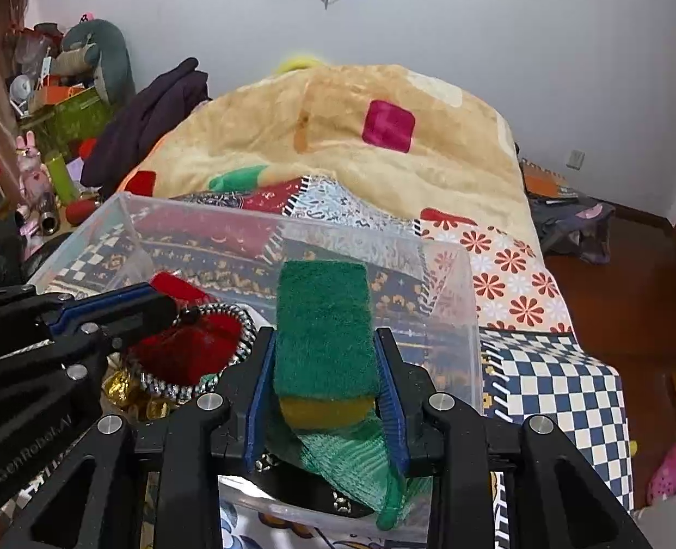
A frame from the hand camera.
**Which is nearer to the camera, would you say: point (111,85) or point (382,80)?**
Point (382,80)

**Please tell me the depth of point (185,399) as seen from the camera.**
Roughly 12.2 cm

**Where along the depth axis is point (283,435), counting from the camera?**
Roughly 11.7 cm

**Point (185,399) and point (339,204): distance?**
Roughly 28.2 cm

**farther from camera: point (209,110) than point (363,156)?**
Yes

